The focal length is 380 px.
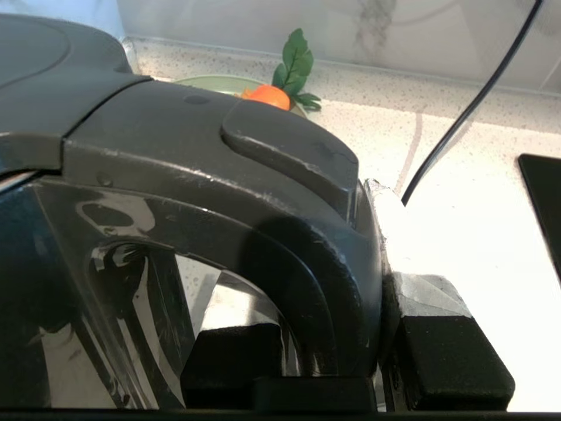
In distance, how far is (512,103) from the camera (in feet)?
1.476

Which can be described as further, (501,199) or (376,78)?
(376,78)

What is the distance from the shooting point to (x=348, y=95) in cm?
46.2

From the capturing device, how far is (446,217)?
36.7 cm

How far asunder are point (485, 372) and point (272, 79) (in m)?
0.438

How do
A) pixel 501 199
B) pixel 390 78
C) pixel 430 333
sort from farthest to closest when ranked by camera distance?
pixel 390 78
pixel 501 199
pixel 430 333

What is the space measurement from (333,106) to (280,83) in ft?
0.267

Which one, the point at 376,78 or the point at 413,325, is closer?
the point at 413,325

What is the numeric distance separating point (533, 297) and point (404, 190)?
0.149 m

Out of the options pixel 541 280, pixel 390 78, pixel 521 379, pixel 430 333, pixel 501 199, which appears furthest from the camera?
pixel 390 78

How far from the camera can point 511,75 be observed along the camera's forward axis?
43.2 cm

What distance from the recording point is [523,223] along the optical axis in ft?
1.205

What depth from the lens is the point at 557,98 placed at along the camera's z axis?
0.444m

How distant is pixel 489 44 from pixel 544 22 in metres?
0.054

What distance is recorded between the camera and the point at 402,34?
41.6 centimetres

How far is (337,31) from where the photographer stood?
0.424 metres

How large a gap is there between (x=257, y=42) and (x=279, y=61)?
0.033m

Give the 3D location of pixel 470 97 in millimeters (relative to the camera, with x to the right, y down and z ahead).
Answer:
(230, -137, 450)

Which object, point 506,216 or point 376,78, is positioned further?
point 376,78

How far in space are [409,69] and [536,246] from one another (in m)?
0.241

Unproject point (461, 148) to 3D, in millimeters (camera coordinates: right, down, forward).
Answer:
(209, -71, 430)

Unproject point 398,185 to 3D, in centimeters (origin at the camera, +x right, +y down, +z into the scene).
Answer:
(12.2, -2.6, 38.9)

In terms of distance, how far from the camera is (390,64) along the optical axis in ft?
1.457
